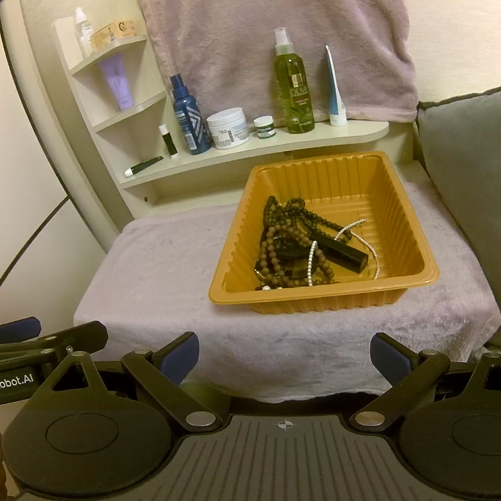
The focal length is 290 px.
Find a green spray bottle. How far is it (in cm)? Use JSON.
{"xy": [295, 98], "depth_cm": 38.3}
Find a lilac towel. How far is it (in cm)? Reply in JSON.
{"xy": [220, 46], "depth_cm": 35.4}
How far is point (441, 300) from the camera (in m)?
0.28
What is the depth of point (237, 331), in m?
0.31
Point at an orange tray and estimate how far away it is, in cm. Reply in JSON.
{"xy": [353, 187], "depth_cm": 43.1}
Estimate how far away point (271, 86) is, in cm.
40.9
